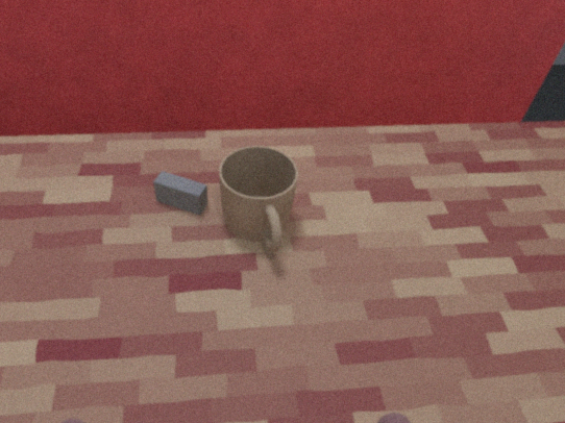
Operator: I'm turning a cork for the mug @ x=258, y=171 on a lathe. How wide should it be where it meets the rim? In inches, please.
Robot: 2.9 inches
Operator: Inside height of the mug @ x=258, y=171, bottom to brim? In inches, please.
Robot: 2.6 inches
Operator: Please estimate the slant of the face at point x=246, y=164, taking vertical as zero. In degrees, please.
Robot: 2°
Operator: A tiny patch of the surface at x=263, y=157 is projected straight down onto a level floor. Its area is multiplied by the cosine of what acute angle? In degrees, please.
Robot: 89°
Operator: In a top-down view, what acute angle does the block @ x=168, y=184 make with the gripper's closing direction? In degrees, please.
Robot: 22°
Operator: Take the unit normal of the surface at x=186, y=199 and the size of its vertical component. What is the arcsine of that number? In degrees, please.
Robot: 0°
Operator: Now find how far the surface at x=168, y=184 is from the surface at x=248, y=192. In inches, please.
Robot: 3.6 inches
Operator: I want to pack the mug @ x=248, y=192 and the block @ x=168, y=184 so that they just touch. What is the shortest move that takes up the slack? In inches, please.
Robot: 0.8 inches
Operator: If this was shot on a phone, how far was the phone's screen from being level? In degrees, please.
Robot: 44°
